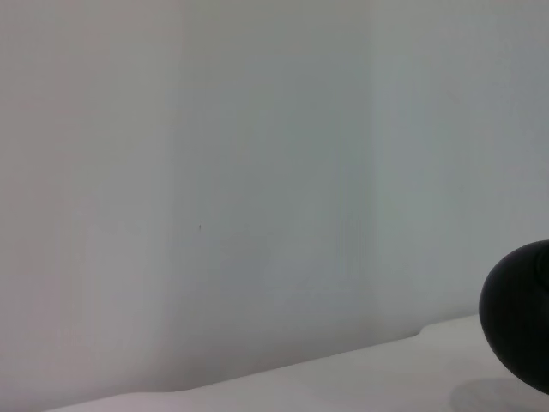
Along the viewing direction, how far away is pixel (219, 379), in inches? Approximately 21.8 inches.
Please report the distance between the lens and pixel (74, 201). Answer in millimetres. It's about 471 millimetres away.
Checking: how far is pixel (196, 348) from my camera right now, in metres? About 0.539 metres.
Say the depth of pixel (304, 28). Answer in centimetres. Estimated at 57.3 centimetres.
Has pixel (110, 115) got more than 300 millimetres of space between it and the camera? yes
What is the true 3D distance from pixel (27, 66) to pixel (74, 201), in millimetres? Straight line: 120 millimetres.
